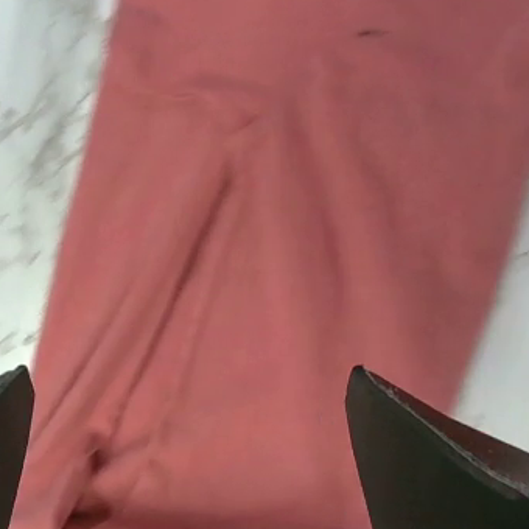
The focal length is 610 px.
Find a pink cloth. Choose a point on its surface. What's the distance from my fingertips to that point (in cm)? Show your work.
Where the fingertips would meet: at (186, 386), depth ≈ 14.9 cm
Pink cloth: at (319, 133), depth ≈ 29.9 cm
Ahead = object depth - fingertip depth = 29.9 - 14.9 = 15.0 cm
Right of the fingertips ≈ 6.3 cm
Down from the fingertips ≈ -10.4 cm
Distance = sqrt(ahead^2 + right^2 + down^2) = sqrt(15.0^2 + 6.3^2 + (-10.4)^2) = 19.3 cm
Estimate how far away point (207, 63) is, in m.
0.327
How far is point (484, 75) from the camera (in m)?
0.263
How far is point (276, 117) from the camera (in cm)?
30.9
